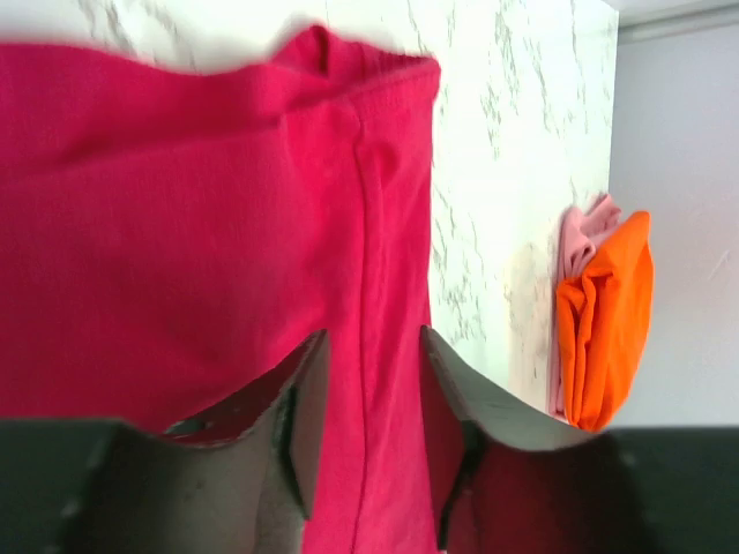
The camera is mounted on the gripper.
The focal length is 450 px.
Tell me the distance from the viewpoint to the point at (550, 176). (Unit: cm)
38.5 cm.
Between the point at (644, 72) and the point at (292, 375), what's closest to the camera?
The point at (292, 375).
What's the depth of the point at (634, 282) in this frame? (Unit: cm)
54.2 cm.
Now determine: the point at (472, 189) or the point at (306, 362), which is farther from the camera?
The point at (472, 189).
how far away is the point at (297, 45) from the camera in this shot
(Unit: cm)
15.1 cm.
